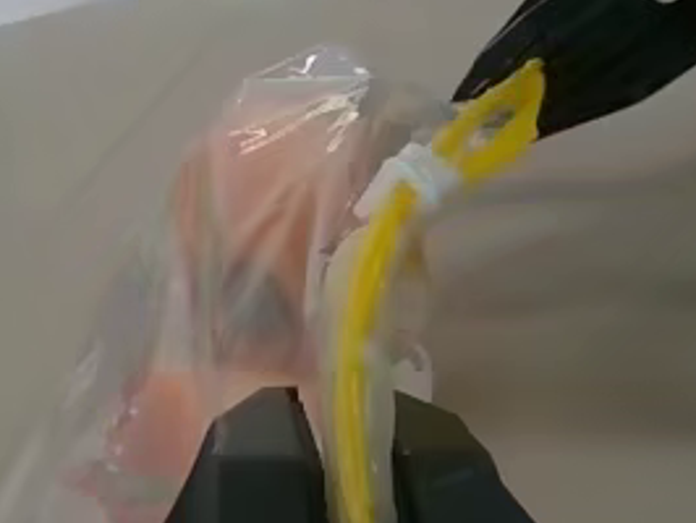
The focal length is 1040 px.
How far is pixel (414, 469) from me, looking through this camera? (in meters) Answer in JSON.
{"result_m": 0.073}
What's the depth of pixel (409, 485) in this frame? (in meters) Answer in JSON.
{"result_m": 0.072}
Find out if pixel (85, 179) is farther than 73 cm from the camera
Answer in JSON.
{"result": false}
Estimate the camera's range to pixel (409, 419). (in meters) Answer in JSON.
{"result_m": 0.080}
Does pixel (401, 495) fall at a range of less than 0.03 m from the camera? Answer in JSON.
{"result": false}
